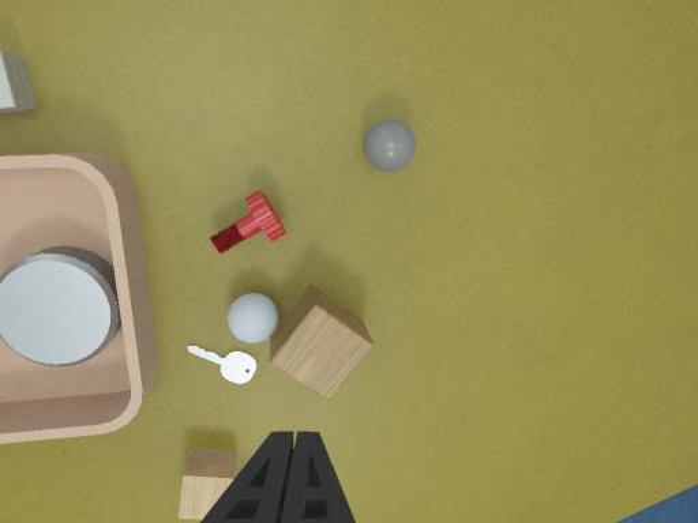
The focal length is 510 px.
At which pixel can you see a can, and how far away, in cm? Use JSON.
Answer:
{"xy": [59, 305], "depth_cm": 35.9}

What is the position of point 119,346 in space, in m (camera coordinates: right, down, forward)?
(-0.183, 0.068, 0.408)

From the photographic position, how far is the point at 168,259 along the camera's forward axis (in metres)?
0.400

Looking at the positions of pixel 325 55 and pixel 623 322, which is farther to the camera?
pixel 623 322

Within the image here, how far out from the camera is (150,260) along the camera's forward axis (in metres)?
0.398

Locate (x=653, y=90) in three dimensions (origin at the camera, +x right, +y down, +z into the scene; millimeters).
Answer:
(252, -142, 423)

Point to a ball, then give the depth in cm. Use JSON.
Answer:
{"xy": [252, 318], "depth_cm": 38.1}

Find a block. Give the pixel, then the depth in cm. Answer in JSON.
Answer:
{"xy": [319, 342], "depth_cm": 37.4}

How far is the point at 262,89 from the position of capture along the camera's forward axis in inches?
14.98

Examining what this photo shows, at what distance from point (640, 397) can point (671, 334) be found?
0.221ft

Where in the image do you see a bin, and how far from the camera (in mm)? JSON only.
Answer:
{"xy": [78, 222], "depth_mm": 382}

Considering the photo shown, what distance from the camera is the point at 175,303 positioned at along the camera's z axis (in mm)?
409

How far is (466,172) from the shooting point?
41.7cm

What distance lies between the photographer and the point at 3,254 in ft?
1.245

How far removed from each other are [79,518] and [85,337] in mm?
188

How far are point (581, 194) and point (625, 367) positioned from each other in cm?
17.6

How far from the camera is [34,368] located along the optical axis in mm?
402

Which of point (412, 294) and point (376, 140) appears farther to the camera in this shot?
point (412, 294)

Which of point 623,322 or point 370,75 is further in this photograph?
point 623,322

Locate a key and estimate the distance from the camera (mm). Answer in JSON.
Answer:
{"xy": [229, 362], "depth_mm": 423}

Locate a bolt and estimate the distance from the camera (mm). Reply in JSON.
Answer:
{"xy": [251, 224], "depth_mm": 376}

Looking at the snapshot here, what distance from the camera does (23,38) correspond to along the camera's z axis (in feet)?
1.154

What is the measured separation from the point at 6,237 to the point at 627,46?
1.651 ft
